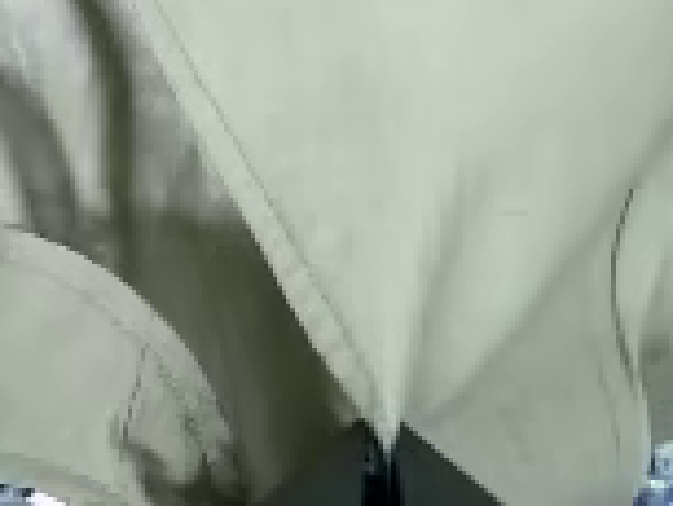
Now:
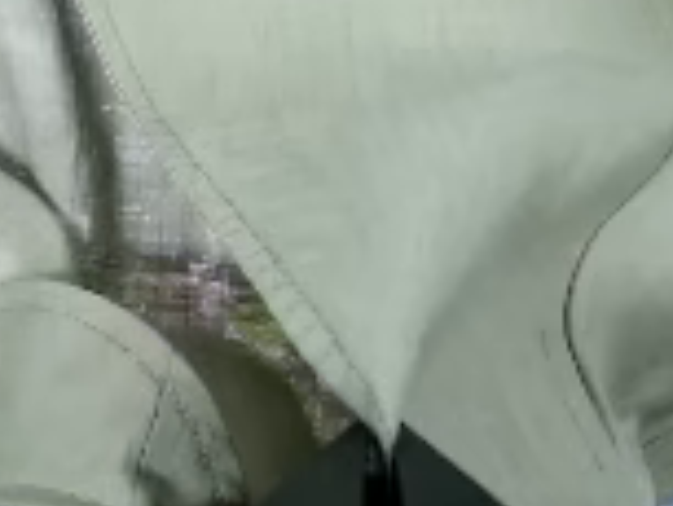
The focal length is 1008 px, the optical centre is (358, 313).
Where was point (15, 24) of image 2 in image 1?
out of view
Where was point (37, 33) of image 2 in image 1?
out of view
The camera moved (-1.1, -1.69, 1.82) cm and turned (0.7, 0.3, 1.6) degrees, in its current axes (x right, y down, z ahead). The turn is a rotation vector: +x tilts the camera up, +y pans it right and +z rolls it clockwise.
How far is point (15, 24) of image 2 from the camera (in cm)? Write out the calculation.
Same point in image 1: out of view, so can't triangulate
Depth ≈ 28.9 cm
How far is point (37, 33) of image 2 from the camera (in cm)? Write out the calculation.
Same point in image 1: out of view, so can't triangulate
Depth ≈ 28.8 cm
